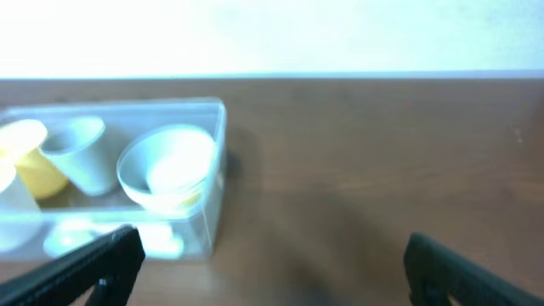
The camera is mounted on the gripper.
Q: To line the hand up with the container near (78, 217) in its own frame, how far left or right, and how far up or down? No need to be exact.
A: left by 174 millimetres, down by 86 millimetres
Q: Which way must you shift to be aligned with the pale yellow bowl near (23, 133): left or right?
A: left
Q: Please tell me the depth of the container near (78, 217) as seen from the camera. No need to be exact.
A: ~248 millimetres
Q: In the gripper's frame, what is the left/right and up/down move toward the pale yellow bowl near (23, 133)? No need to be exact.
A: left by 326 millimetres, down by 56 millimetres
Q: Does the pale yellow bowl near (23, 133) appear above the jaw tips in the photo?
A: yes
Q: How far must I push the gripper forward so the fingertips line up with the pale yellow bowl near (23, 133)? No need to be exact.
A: ~264 millimetres
